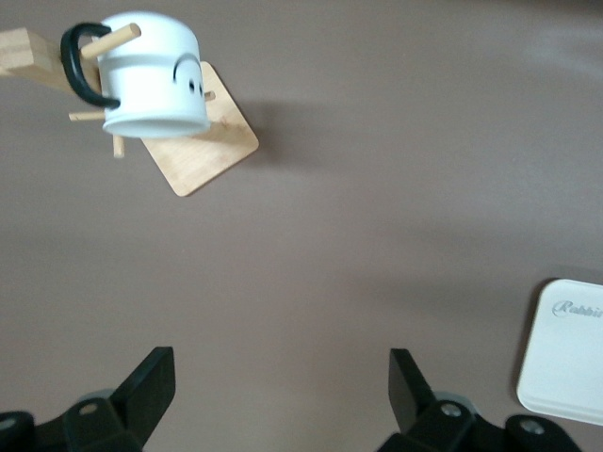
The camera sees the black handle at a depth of 28.4 cm.
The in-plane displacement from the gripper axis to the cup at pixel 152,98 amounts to 11.7 cm to the left and 15.9 cm up.
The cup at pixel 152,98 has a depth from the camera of 30.3 cm.
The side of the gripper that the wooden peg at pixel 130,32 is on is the left.
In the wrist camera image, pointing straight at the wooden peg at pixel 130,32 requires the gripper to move up.
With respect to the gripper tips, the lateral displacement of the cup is 11.7 cm to the left.
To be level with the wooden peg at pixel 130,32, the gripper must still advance 10.7 cm.
